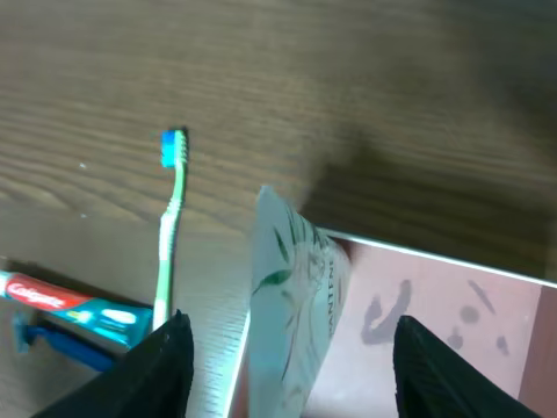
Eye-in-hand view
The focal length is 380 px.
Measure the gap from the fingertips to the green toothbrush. 25.0 centimetres away.
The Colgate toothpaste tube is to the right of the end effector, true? no
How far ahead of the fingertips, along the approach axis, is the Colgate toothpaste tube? 16.3 centimetres or so.
